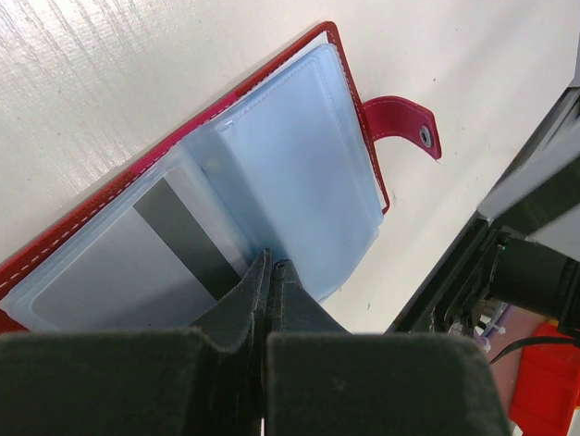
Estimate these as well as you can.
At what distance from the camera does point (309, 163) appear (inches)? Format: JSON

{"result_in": 5.7}

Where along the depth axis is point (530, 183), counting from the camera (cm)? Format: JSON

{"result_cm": 9.3}

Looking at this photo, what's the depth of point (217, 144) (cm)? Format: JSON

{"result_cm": 11.6}

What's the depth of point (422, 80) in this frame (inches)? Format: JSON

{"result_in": 8.1}

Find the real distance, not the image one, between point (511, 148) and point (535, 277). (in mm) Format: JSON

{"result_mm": 120}

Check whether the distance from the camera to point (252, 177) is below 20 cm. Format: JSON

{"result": true}

